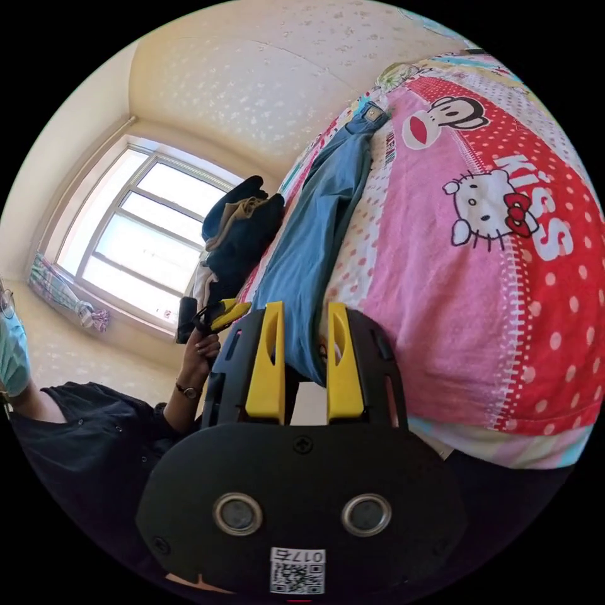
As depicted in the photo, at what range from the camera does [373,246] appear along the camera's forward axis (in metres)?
0.15

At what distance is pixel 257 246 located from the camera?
0.55 m

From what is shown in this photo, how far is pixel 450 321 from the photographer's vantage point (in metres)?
0.07

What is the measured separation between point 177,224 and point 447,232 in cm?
197.6

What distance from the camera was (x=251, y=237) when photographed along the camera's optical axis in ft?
1.77

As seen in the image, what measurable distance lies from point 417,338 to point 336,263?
12.2 cm

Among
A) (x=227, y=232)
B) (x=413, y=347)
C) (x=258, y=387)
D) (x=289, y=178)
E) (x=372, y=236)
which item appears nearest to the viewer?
(x=258, y=387)

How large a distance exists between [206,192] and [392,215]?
2.09 metres

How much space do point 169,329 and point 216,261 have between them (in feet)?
3.70

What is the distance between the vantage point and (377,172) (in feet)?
0.67

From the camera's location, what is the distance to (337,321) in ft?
0.33

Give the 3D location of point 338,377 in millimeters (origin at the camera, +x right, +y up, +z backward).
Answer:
(16, -29, -71)

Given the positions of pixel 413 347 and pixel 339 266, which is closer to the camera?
pixel 413 347

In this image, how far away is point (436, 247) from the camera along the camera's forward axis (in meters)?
0.09

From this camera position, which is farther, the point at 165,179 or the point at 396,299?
the point at 165,179

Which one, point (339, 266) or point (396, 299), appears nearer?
point (396, 299)

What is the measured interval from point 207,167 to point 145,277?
1.28m

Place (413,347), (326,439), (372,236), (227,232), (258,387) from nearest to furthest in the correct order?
(326,439)
(258,387)
(413,347)
(372,236)
(227,232)

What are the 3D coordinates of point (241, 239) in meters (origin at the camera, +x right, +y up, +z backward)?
(-0.196, 0.227, -0.537)

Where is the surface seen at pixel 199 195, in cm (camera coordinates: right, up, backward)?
(-107.1, 119.1, -145.1)

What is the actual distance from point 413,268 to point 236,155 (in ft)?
7.24

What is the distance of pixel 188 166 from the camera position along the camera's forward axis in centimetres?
130.9

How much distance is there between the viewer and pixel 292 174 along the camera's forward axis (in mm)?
966
